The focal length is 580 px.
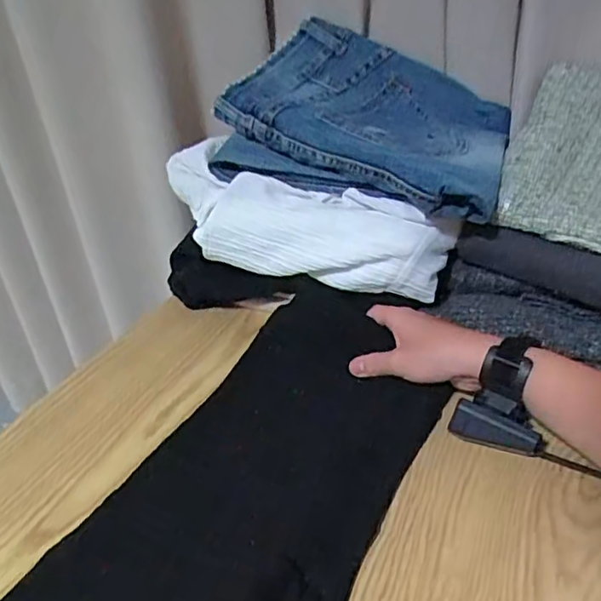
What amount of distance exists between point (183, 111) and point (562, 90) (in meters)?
0.465

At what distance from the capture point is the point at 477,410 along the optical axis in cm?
48.3

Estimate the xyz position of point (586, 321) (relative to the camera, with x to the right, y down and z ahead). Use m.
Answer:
(0.263, 0.019, 0.536)

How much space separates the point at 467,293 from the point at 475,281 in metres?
0.015

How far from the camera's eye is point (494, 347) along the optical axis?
476mm

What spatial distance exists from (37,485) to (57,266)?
1.940ft

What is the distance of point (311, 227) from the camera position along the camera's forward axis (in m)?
0.573

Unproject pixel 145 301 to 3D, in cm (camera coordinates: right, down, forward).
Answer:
(-27.1, 0.2, 101.4)

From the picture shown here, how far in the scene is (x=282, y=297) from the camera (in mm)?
669

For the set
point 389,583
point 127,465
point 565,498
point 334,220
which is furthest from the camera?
point 334,220

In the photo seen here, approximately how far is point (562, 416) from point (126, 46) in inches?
25.50

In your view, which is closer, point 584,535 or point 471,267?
point 584,535

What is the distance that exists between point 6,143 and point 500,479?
2.678 ft

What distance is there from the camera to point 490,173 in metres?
0.576

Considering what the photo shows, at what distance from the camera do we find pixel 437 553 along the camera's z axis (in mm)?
423

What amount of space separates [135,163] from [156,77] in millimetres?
150

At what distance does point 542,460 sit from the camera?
18.90 inches

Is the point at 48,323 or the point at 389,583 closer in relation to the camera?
the point at 389,583

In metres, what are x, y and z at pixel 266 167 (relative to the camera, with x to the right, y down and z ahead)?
(-0.037, -0.141, 0.616)

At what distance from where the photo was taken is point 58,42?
0.743 m

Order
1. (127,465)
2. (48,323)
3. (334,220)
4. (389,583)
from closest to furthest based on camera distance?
(389,583)
(127,465)
(334,220)
(48,323)

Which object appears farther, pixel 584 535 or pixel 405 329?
pixel 405 329

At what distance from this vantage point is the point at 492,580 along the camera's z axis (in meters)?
0.405
